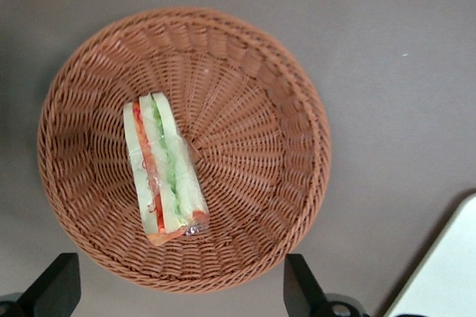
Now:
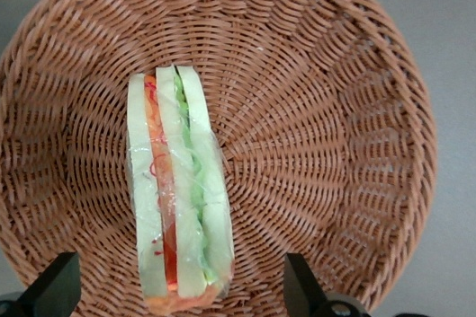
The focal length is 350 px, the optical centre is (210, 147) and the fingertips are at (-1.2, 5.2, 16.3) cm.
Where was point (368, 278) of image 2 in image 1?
[299, 213]
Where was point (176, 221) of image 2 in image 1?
[160, 192]
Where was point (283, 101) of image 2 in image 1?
[228, 104]
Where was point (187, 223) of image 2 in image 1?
[165, 192]
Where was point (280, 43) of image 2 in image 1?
[219, 65]
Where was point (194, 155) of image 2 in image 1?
[167, 152]
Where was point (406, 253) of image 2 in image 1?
[320, 193]
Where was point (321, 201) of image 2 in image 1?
[268, 166]
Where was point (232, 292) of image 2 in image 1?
[220, 237]
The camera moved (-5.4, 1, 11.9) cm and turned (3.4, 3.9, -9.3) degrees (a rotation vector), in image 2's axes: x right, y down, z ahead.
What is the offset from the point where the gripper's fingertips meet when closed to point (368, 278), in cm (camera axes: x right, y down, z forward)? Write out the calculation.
Match in image 1: (299, 213)
Lens distortion: small
Corrected for the turn = (299, 213) rotated by (-3.4, -3.9, 9.3) degrees = (262, 245)
Disparity in x = 262 - 368 = -106 px
Pixels from centre = 262 - 210 = 52 px
Depth = (focal length * move right - pixels from centre * move ahead) / disparity = (350 * (-5.4) - 52 * 11.9) / (-106) = (-1890 - 618.8) / (-106) = -2508.8 / (-106) = 23.7 cm
Right of the camera ~ 10.8 cm
Down from the camera ~ 9.0 cm
From the fingertips = (right, down, depth) - fingertips = (10.8, 9.0, 23.7) - (-1.2, 5.2, 16.3) = (12.0, 3.8, 7.4) cm
If I closed now, would that point be between the fingertips? no
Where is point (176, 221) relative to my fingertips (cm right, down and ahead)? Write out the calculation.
Match in image 1: (160, 192)
Lens distortion: small
Corrected for the turn = (160, 192) rotated by (-3.4, -3.9, 9.3) degrees = (126, 203)
Disparity in x = 126 - 176 = -50 px
Pixels from centre = 126 - 210 = -84 px
Depth = (focal length * move right - pixels from centre * move ahead) / disparity = (350 * (-5.4) - (-84) * 11.9) / (-50) = (-1890 - (-999.6)) / (-50) = -890.4 / (-50) = 17.8 cm
Right of the camera = (x - centre x) * depth / focal length = (176 - 210) * 17.8 / 350 = -1.7 cm
Down from the camera = (y - centre y) * depth / focal length = (221 - 147) * 17.8 / 350 = 3.8 cm
From the fingertips = (right, down, depth) - fingertips = (-1.7, 3.8, 17.8) - (-1.2, 5.2, 16.3) = (-0.5, -1.4, 1.5) cm
If I closed now, would that point be between the fingertips? no
